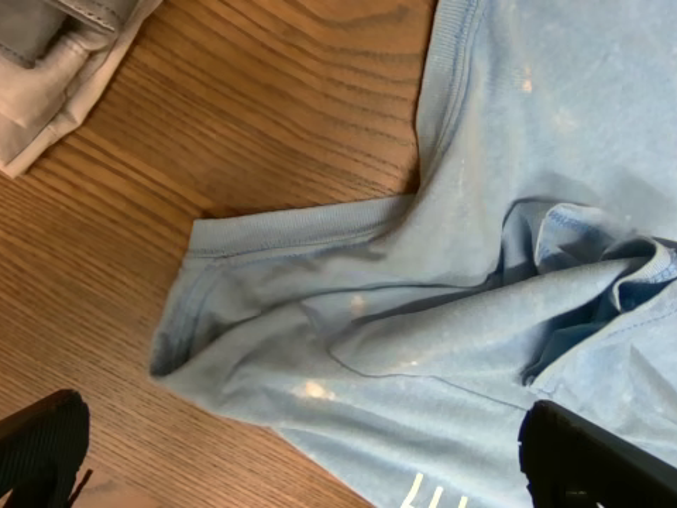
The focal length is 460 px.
Q: How far into the scene is the spot at pixel (313, 210), counting from the camera? Answer in centimeters. Reply in plain English.
A: Approximately 22.0 cm.
Q: 30 cm — is the spot at pixel (126, 412) closer than that to the camera? Write 1 for yes and 0 for no.
A: 1
Q: At what distance from the camera does the spot at pixel (375, 107) appear? Answer in centimeters. Reply in plain English.
A: Maybe 21.6 cm.
Q: The spot at pixel (545, 466) and the spot at pixel (629, 61): which of them is farther from the lens? Reply in plain English.
A: The farther one is the spot at pixel (629, 61).
Q: How much distance separates the camera from the spot at pixel (428, 374)? Answer in centimeters. Reply in plain English.
A: Somewhere near 23.2 cm.
Q: So how far away from us is the spot at pixel (435, 264) in this picture? Answer in centimeters. Reply in plain English.
A: About 22.6 cm from the camera.
